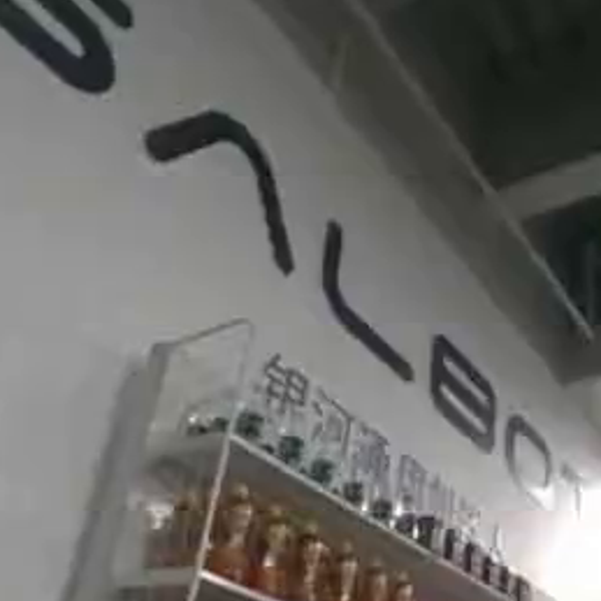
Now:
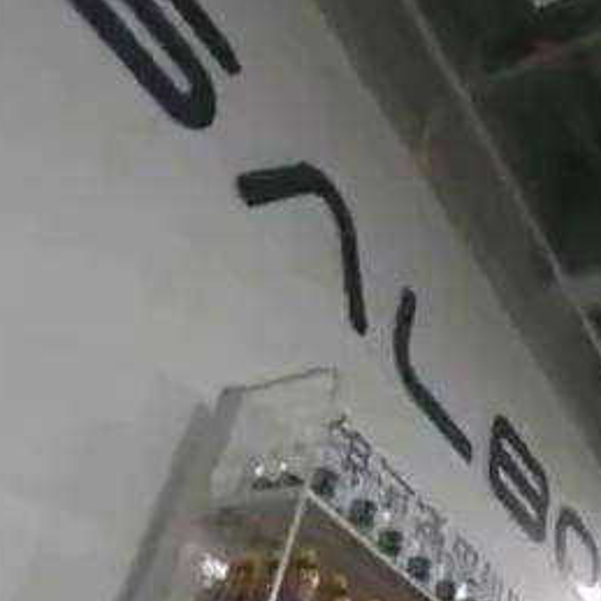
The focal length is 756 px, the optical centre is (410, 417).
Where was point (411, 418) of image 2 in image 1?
[348, 347]
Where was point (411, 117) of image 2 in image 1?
[315, 35]
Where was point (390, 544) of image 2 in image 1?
[323, 472]
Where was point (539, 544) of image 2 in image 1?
[488, 453]
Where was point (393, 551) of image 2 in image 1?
[325, 478]
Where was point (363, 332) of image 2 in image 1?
[289, 271]
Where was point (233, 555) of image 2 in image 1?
[175, 496]
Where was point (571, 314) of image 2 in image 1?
[504, 227]
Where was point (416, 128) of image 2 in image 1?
[321, 47]
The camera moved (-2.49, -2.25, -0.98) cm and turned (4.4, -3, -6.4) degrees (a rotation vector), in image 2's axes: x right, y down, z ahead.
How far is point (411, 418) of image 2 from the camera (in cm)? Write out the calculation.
Same point in image 1: (348, 347)
Lens distortion: small
With the camera's turn undone = (348, 347) rotated by (-4.4, 3, 6.4) degrees = (393, 401)
Disparity in x = 393 − 411 = -18 px
Pixels from centre = 393 − 410 = -17 px
Depth = (focal length × move right − pixels from centre × move ahead) / disparity = (756 × (-2.49) − (-17) × (-0.98)) / (-18) = (-1882.44 − 16.66) / (-18) = -1899.1 / (-18) = 105.5 cm
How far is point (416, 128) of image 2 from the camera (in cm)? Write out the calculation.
Same point in image 1: (321, 47)
Lens distortion: small
With the camera's turn undone = (321, 47) rotated by (-4.4, 3, 6.4) degrees = (400, 112)
Disparity in x = 400 − 416 = -16 px
Pixels from centre = 400 − 410 = -10 px
Depth = (focal length × move right − pixels from centre × move ahead) / disparity = (756 × (-2.49) − (-10) × (-0.98)) / (-16) = (-1882.44 − 9.8) / (-16) = -1892.24 / (-16) = 118.3 cm
